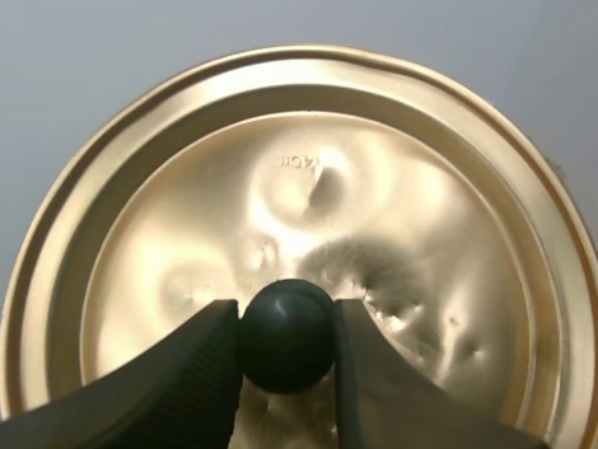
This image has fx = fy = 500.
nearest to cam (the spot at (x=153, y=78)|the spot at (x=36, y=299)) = the spot at (x=36, y=299)
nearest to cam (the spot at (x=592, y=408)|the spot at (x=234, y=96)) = the spot at (x=592, y=408)
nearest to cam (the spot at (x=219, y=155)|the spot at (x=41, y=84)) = the spot at (x=219, y=155)
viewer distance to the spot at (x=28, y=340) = 156 millimetres
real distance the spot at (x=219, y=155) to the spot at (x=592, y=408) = 130 millimetres
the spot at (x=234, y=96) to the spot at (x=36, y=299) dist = 87 millimetres
